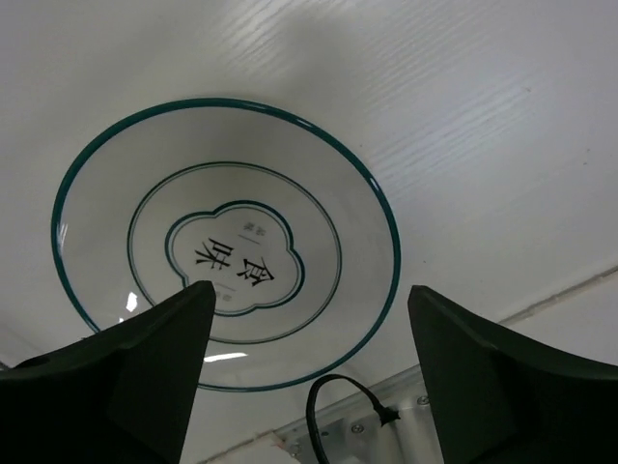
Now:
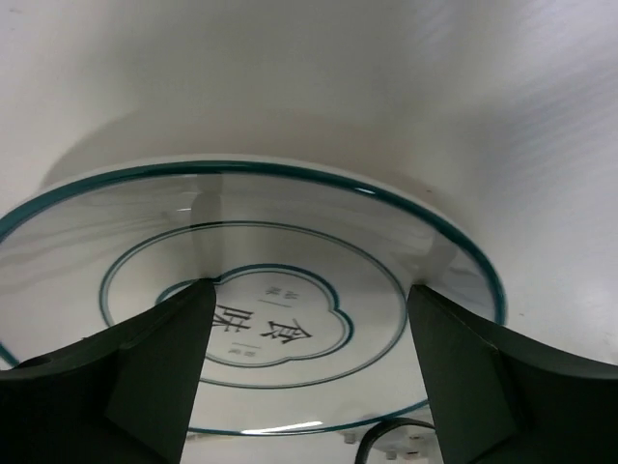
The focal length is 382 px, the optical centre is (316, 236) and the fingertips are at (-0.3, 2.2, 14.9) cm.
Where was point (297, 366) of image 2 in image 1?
[263, 316]
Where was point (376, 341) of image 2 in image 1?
[319, 290]
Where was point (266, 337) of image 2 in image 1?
[240, 277]
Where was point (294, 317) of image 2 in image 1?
[262, 255]
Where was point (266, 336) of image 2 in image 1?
[240, 276]
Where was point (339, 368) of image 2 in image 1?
[294, 321]
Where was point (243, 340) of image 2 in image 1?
[224, 280]
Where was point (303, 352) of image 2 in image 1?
[267, 298]
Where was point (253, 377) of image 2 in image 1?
[229, 328]
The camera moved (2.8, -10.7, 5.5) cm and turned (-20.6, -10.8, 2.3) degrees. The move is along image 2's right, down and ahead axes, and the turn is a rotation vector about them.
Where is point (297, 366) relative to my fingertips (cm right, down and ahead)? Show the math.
Match in image 1: (263, 316)
Lens distortion: small
Without the rotation = (263, 316) rotated by (20.6, 10.8, -2.3) degrees = (337, 177)
Disparity in y = 177 - 366 = -189 px
Pixels from centre = 177 - 236 = -59 px
Depth = (focal length * move down - pixels from centre * move ahead) / disparity = (382 * (-10.7) - (-59) * 5.5) / (-189) = (-4087.4 - (-324.5)) / (-189) = -3762.9 / (-189) = 19.9 cm
Right of the camera = (x - centre x) * depth / focal length = (297 - 316) * 19.9 / 382 = -1.0 cm
Down from the camera = (y - centre y) * depth / focal length = (366 - 236) * 19.9 / 382 = 6.8 cm
Offset = (right, down, depth) - fingertips = (-1.0, 6.8, 19.9) - (-0.3, 2.2, 14.9) = (-0.7, 4.6, 5.0) cm
Between the fingers? no
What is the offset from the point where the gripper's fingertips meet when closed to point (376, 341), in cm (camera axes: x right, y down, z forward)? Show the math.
Match in image 1: (319, 290)
Lens distortion: small
Without the rotation = (319, 290) rotated by (20.6, 10.8, -2.3) degrees = (393, 149)
Disparity in y = 149 - 341 = -192 px
Pixels from centre = 149 - 236 = -87 px
Depth = (focal length * move down - pixels from centre * move ahead) / disparity = (382 * (-10.7) - (-87) * 5.5) / (-192) = (-4087.4 - (-478.5)) / (-192) = -3608.9 / (-192) = 18.8 cm
Right of the camera = (x - centre x) * depth / focal length = (376 - 316) * 18.8 / 382 = 3.0 cm
Down from the camera = (y - centre y) * depth / focal length = (341 - 236) * 18.8 / 382 = 5.2 cm
Offset = (right, down, depth) - fingertips = (3.0, 5.2, 18.8) - (-0.3, 2.2, 14.9) = (3.3, 3.0, 3.9) cm
Between the fingers? no
